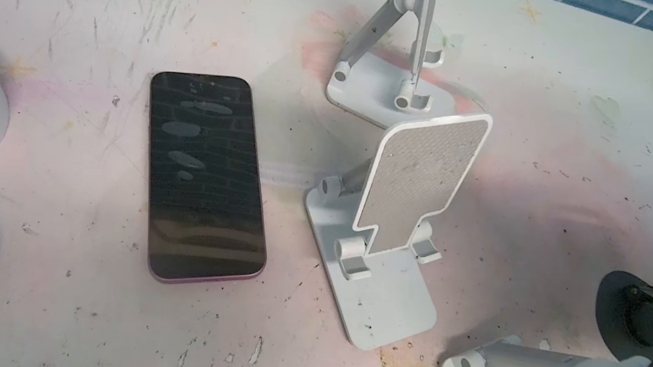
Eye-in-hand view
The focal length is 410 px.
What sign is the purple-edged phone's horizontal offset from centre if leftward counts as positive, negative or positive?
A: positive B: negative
A: positive
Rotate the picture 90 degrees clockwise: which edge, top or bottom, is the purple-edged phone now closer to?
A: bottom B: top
B: top
